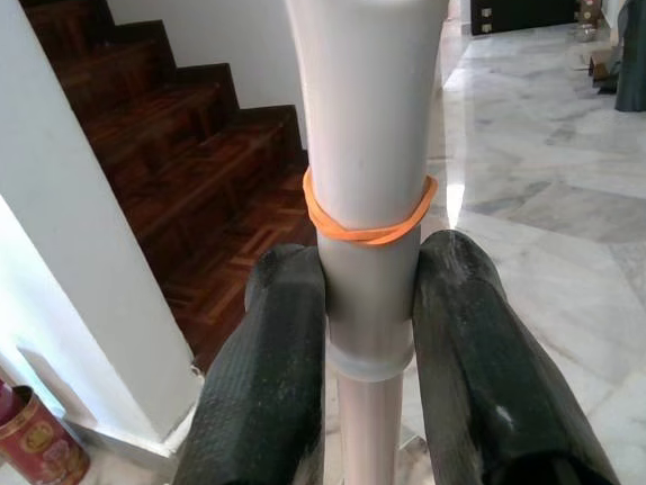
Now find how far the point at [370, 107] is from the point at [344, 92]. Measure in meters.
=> 0.004 meters
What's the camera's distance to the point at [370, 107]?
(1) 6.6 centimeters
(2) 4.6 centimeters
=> (1)
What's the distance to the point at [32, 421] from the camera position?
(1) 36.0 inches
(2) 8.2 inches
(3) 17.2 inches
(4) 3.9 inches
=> (1)
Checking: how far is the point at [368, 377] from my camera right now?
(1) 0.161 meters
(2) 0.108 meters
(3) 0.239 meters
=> (2)
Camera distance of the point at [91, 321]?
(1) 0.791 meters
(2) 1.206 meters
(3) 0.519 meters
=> (1)
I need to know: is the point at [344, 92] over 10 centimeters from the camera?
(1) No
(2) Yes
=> (1)
